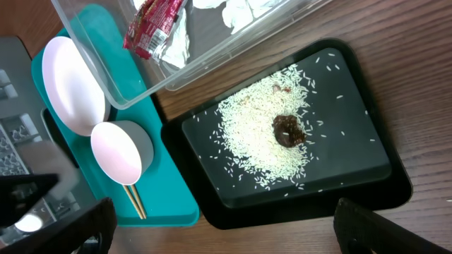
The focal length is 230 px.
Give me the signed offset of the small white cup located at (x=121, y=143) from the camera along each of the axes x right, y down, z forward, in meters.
(-0.182, 0.031, 0.409)
